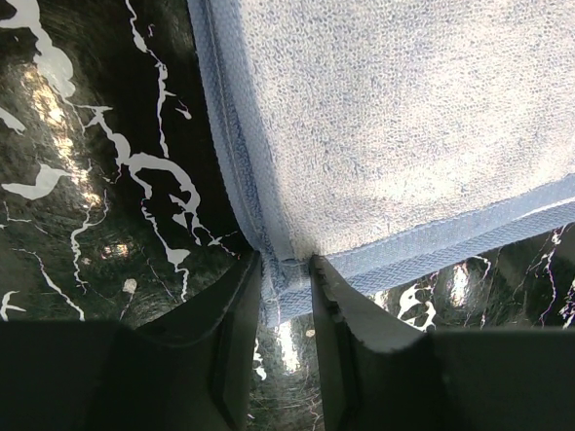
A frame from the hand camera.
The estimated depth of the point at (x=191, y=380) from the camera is 0.052 metres.
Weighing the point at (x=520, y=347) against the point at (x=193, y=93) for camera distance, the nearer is the point at (x=520, y=347).
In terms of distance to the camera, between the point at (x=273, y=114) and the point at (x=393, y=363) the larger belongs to the point at (x=273, y=114).
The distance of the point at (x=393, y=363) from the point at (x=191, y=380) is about 0.028 metres.
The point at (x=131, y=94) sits 0.109 metres from the camera.
